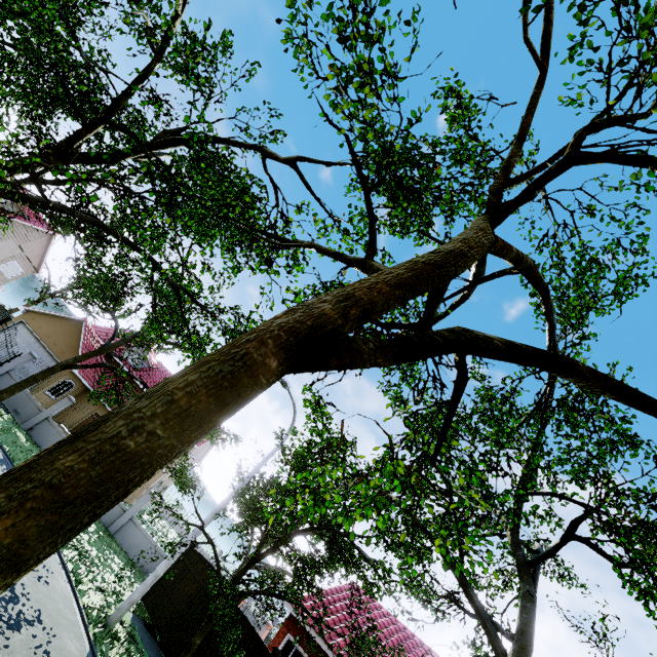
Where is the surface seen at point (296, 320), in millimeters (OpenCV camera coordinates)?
(-246, -59, 2496)

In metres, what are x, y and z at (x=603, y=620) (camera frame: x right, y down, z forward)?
(13.43, 14.28, 16.06)

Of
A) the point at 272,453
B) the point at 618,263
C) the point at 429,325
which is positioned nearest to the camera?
the point at 429,325

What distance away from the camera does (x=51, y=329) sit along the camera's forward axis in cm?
2452

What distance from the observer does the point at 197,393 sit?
204 centimetres

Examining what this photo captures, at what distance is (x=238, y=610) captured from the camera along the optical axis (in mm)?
11906

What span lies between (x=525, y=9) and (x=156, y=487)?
3622 centimetres

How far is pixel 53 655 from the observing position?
7.08 m

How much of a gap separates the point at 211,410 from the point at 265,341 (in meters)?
0.57

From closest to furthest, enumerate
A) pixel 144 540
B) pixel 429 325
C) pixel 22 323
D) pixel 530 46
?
pixel 429 325, pixel 530 46, pixel 144 540, pixel 22 323

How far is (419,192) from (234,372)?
8.64 metres

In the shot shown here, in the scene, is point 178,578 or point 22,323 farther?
point 22,323

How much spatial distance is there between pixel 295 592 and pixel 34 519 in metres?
10.1

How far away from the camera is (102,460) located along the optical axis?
68.6 inches

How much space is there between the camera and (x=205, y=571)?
44.0 ft

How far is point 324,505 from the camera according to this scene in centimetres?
513

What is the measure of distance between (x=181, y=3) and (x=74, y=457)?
33.4 ft

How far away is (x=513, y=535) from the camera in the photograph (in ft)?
32.7

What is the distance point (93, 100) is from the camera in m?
10.5

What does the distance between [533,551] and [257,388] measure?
40.9 ft

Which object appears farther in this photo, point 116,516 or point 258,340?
point 116,516

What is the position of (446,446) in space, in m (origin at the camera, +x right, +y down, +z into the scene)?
(1.78, 1.78, 4.99)

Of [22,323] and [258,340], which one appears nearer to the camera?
[258,340]
